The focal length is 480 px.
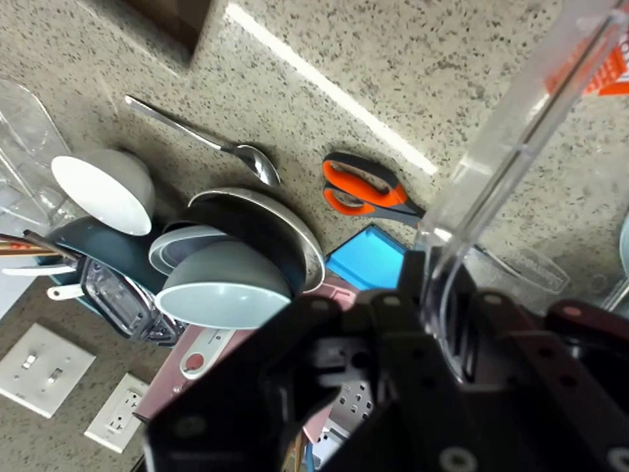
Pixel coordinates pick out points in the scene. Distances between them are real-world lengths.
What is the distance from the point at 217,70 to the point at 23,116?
0.342 metres

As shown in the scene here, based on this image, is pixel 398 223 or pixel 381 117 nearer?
pixel 381 117

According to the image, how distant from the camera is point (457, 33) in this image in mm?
299

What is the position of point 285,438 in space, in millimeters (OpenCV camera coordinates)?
(-6, 40, 96)

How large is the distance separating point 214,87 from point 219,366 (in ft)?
1.239

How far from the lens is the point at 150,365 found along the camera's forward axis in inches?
35.01

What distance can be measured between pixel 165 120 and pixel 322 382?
0.432 meters

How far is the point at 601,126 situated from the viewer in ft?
0.986

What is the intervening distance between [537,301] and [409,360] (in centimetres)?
41.2

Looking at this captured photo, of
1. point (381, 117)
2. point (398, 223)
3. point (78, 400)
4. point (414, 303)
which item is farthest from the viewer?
point (78, 400)

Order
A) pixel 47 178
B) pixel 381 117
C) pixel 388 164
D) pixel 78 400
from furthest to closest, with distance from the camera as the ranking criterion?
pixel 78 400 > pixel 47 178 > pixel 388 164 > pixel 381 117

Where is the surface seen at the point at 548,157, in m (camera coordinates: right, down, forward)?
(0.167, -0.056, 0.335)

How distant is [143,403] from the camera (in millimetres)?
573

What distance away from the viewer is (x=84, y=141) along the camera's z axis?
1.998 feet

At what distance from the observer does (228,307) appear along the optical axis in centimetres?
54.8

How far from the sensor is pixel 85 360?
0.854m

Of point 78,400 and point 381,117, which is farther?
point 78,400

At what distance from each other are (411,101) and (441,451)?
317 millimetres

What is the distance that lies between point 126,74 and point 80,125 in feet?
0.472

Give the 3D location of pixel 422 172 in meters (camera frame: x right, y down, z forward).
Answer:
(0.092, -0.053, 0.401)

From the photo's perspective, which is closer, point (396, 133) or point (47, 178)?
point (396, 133)

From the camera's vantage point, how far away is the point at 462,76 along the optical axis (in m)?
0.319

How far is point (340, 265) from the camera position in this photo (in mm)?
545
